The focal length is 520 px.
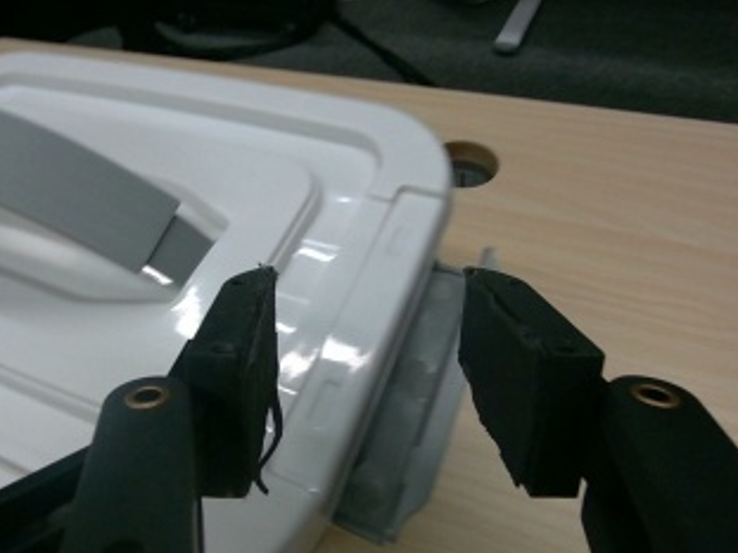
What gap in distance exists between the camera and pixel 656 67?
149.1cm

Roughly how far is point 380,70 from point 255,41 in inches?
18.27

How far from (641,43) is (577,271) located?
158.8 cm

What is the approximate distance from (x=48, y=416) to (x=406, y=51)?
1689mm

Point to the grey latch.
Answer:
(406, 407)

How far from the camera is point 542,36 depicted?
1.628 m

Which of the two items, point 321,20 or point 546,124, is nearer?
point 546,124

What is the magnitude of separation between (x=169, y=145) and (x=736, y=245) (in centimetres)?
30.8

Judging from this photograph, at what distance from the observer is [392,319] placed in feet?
0.584

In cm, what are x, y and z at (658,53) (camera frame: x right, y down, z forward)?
(82.2, -63.7, 153.4)

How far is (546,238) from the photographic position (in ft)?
1.041

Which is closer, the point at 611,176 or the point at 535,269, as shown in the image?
the point at 535,269

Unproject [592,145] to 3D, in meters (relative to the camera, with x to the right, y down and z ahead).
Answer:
(0.152, -0.090, 0.366)

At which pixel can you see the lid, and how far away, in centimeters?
(98, 312), 15.9 centimeters

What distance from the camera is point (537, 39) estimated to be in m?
1.623

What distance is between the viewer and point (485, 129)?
1.258 feet

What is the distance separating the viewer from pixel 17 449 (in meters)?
0.121

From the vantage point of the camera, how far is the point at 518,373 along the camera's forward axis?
3.22 inches

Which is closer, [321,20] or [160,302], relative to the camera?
[160,302]
